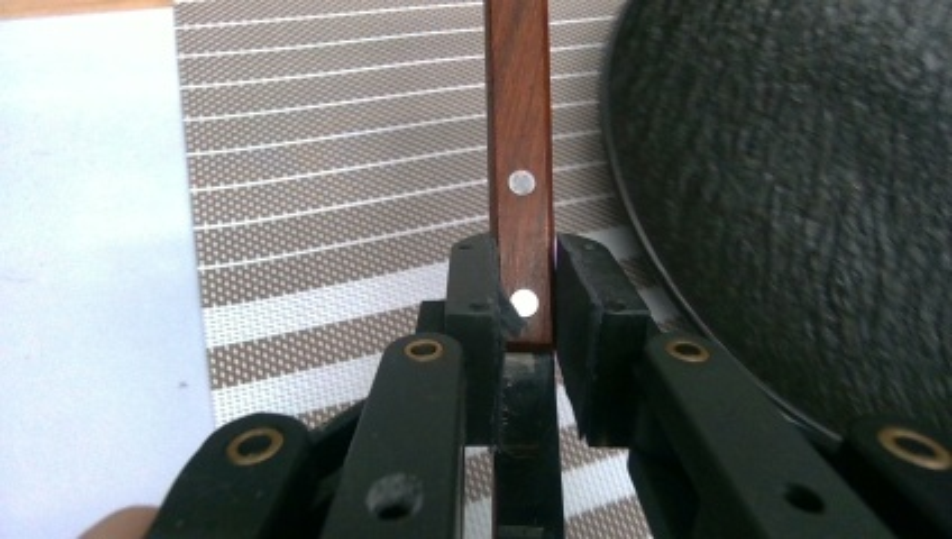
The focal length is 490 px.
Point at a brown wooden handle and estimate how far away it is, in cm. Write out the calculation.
Location: (513, 221)
Endpoints: (491, 175), (551, 174)
Size in the image = √((551 - 491)² + (175 - 174)²) = 60 px
Real size ≈ 1.2 cm
Distance = focal length × real size / size in the image = 490 × 1.2 / 60 = 9.8 cm
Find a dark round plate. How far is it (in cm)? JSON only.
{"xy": [777, 99], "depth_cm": 18.1}
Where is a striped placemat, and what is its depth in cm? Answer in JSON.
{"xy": [335, 99], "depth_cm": 16.6}
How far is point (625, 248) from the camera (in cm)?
16.2
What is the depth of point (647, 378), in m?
0.07
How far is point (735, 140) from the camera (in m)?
0.17
